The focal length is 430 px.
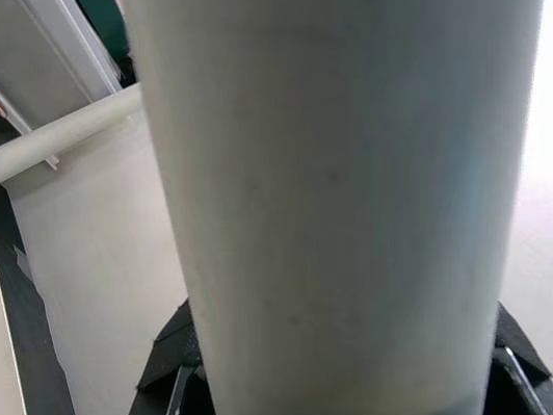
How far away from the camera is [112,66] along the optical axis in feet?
2.139

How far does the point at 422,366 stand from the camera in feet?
0.182

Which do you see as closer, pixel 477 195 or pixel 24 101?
pixel 477 195

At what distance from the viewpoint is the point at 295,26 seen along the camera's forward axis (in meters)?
0.041

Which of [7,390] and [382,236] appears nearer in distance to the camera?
[382,236]

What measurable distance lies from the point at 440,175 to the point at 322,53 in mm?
19

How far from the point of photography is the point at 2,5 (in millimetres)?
501

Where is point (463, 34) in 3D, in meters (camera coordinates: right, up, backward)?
(0.019, 0.018, -0.042)

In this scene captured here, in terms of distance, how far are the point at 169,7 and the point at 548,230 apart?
1.738 feet

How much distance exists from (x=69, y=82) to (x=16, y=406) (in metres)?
0.448

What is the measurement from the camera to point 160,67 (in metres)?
0.048

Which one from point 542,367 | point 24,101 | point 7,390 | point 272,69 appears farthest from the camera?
point 24,101

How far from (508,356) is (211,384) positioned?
46 millimetres

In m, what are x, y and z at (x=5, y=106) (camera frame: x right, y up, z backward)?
(-0.355, 0.132, -0.561)

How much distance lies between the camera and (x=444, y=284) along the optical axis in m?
0.052

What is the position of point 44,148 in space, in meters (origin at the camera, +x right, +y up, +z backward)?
(-0.269, 0.069, -0.496)

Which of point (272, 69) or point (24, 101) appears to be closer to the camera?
point (272, 69)

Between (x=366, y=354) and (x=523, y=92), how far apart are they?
37 mm

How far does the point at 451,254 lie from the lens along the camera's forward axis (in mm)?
51

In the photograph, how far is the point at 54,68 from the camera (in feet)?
1.896

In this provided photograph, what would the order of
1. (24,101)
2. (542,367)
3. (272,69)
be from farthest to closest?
(24,101) > (542,367) > (272,69)

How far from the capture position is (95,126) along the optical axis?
0.516 meters
